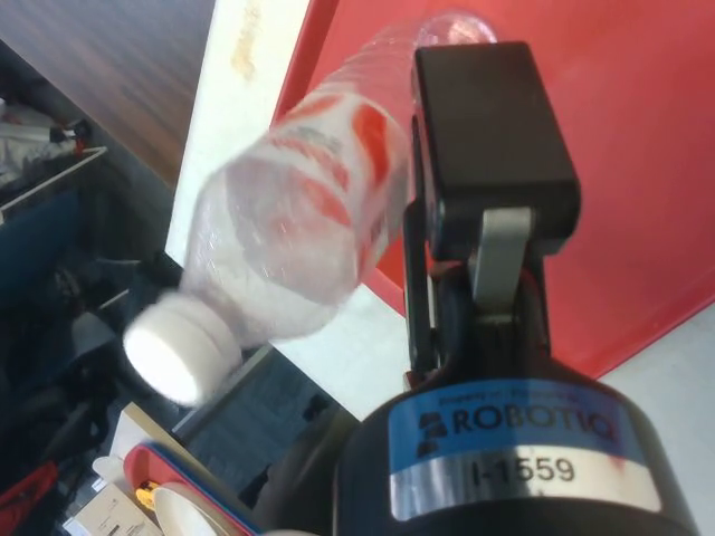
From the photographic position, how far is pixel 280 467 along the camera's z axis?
5.549 ft

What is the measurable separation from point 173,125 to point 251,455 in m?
2.597

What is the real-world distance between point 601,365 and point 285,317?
0.274 meters

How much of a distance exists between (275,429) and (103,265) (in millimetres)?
917

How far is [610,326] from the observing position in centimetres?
39.6

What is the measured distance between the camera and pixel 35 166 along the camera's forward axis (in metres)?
2.122

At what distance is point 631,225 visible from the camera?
1.153 ft

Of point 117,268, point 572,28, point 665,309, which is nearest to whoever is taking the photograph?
point 572,28

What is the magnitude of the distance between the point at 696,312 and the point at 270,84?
28.6 cm

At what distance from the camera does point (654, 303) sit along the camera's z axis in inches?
14.60

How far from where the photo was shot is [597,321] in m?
0.400

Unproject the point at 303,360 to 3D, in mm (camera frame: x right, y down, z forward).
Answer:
(-51, 73, 622)

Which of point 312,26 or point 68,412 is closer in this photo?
point 312,26

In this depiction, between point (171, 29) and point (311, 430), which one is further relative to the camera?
point (311, 430)

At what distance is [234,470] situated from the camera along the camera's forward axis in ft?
10.514

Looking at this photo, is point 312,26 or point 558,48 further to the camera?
point 312,26

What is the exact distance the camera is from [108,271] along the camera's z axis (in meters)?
2.581

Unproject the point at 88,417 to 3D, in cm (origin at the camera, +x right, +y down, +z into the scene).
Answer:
(-103.6, 52.5, 262.2)

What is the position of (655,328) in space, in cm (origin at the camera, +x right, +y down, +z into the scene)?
(16.0, 2.6, 37.2)

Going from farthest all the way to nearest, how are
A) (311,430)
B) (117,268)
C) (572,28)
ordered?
(117,268)
(311,430)
(572,28)

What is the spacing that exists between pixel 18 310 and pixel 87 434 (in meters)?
0.698

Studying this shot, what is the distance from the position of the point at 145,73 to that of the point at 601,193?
36.8 centimetres

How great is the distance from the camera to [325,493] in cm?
169.6
